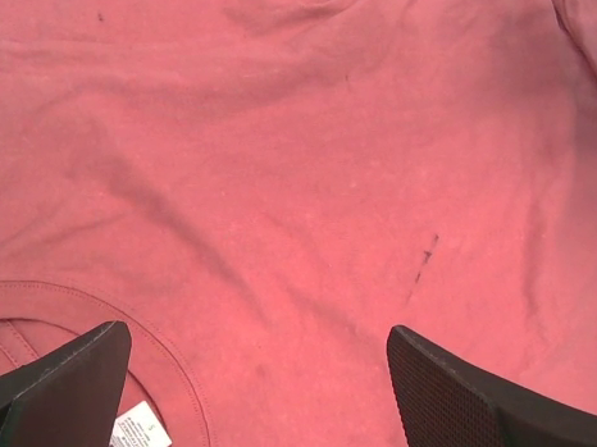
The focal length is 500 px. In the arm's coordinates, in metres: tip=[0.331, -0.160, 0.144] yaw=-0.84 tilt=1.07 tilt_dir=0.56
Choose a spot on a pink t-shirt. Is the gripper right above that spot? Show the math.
Pink t-shirt: at (261, 167)
Going straight down, the gripper lands at: (184, 346)
Error right in the image ≈ 0.041 m
Error up in the image ≈ 0.104 m
Image right, in the arm's axes = (cos(yaw), sin(yaw)) = (cos(-0.84), sin(-0.84)) = (0.667, -0.745)
Image up, in the arm's axes = (-sin(yaw), cos(yaw)) = (0.745, 0.667)
Move = error right × image right + error up × image up = 0.041 × (0.667, -0.745) + 0.104 × (0.745, 0.667) = (0.105, 0.039) m
New position = tip + move = (0.331, -0.160) + (0.105, 0.039) = (0.436, -0.121) m
Length of the move = √(0.105² + 0.039²) = 0.112 m
Lined up (within 0.02 m)? 0.112 ≥ 0.02, so no
